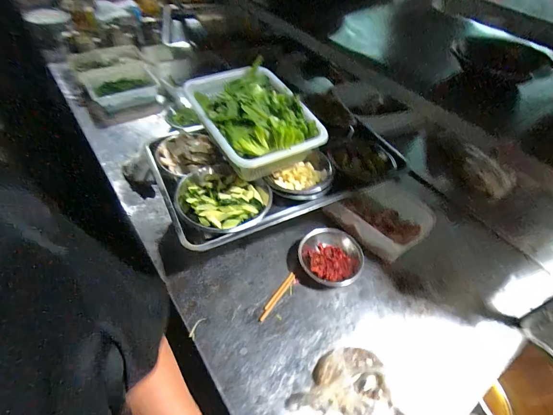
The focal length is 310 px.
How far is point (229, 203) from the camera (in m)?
0.641
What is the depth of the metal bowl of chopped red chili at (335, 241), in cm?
70.8
